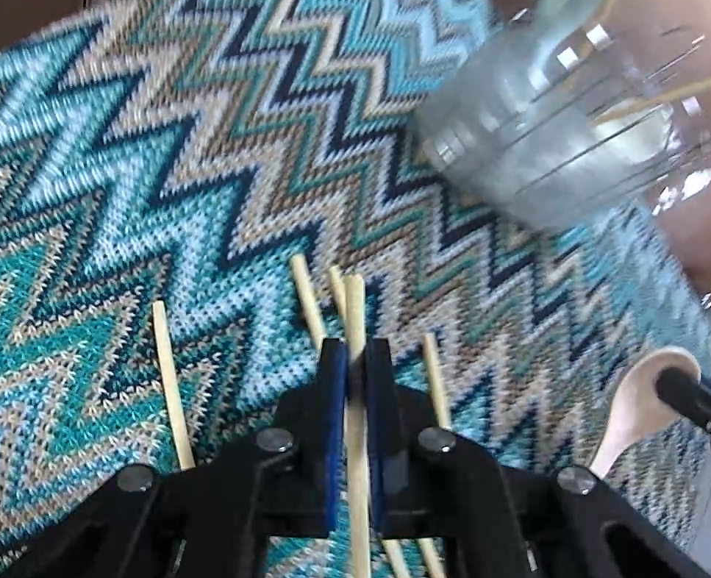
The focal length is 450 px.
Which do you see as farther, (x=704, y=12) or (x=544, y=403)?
(x=704, y=12)

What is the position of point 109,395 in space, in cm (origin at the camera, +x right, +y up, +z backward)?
(-9.1, -4.2, -14.7)

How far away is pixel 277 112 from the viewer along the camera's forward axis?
0.219 meters

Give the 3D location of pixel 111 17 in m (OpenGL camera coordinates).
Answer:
(-0.130, 0.138, -0.179)

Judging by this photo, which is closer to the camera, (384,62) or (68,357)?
(68,357)

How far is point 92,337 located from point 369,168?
0.535 feet

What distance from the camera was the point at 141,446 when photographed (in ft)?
0.484

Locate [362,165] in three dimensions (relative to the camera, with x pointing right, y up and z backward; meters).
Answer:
(0.004, 0.066, -0.237)

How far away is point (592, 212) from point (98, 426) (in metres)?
0.298

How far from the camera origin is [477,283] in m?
0.252

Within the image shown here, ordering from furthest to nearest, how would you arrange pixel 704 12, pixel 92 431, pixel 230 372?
pixel 704 12 > pixel 230 372 > pixel 92 431

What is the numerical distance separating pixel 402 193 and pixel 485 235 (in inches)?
2.47

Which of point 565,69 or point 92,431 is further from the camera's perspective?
point 565,69

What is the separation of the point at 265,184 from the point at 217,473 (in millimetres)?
156

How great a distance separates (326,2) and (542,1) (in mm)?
153

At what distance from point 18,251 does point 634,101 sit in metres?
0.283

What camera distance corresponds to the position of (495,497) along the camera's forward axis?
0.066m

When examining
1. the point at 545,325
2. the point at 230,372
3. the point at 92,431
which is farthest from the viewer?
the point at 545,325

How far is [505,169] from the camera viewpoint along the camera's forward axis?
24.2 centimetres

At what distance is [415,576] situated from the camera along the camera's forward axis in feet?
0.595

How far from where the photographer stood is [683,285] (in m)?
0.418

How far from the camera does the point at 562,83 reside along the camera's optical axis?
180mm

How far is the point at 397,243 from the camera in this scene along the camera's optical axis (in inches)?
9.16
